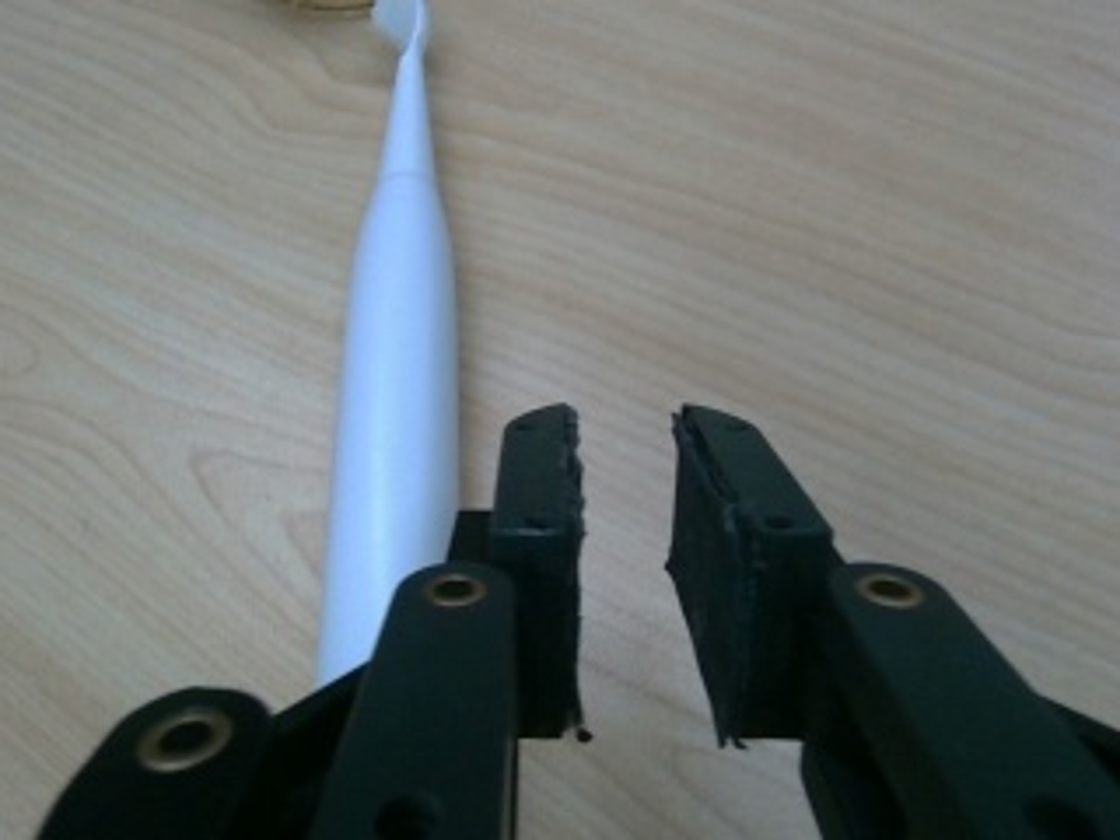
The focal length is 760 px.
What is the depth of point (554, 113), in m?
0.216
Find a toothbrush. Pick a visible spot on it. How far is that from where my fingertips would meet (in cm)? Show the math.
Where the fingertips would meet: at (618, 478), depth ≈ 11.2 cm
Toothbrush: at (393, 512), depth ≈ 14.7 cm
Ahead = object depth - fingertip depth = 14.7 - 11.2 = 3.5 cm
Right of the fingertips ≈ -4.1 cm
Down from the fingertips ≈ 0.9 cm
Straight-line distance = √(ahead² + right² + down²) = √(3.5² + (-4.1)² + 0.9²) = 5.5 cm
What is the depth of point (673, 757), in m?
0.134
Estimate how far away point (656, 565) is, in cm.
15.1
